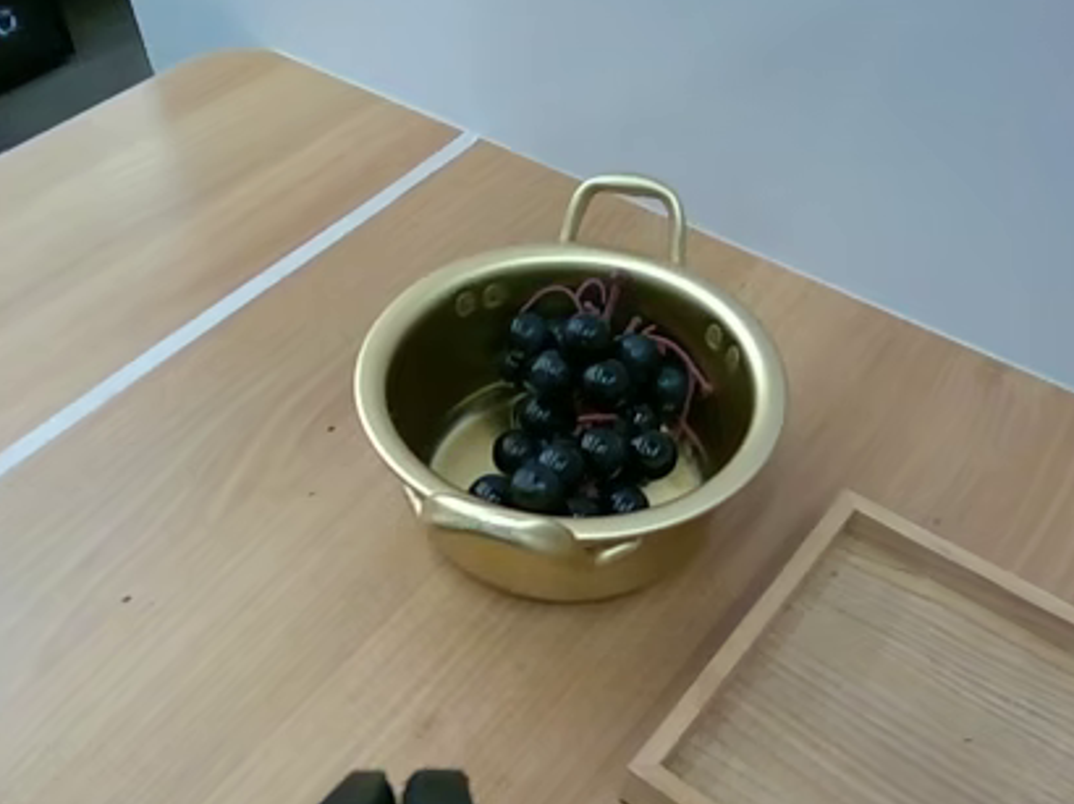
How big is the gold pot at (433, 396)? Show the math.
True span ~ 15.8 cm
Edge pixels: (486, 254), (678, 564)
Apparent span = sqrt((678 - 486)**2 + (564 - 254)**2) = 365 px
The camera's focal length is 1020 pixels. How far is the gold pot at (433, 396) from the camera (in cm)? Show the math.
Distance = focal length * true span / apparent span = 1020 * 15.8 / 365 = 44.2 cm
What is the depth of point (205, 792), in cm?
36.2
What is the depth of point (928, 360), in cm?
50.4
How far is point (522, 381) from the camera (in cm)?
45.8
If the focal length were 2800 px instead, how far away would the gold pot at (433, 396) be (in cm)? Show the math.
Distance = focal length * true span / apparent span = 2800 * 15.8 / 365 = 121.2 cm
